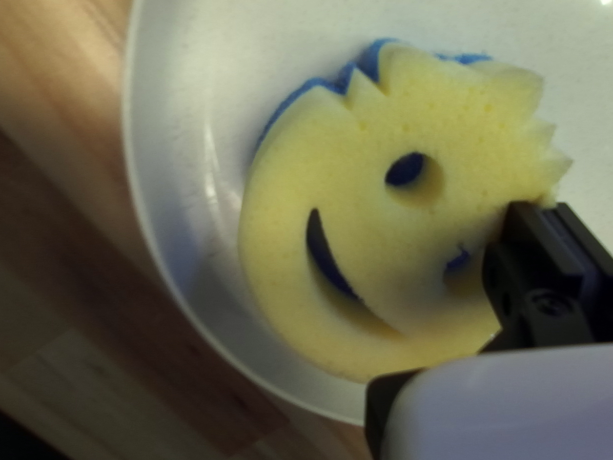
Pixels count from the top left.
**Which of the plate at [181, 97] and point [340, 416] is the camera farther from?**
Point [340, 416].

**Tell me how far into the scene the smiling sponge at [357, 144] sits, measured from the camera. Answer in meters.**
0.148 meters.

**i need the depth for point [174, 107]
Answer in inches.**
6.4 inches.

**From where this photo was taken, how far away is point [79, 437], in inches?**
8.7 inches.

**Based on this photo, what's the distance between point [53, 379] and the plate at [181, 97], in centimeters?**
12.4 centimeters.

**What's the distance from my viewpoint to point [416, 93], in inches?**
5.6 inches.

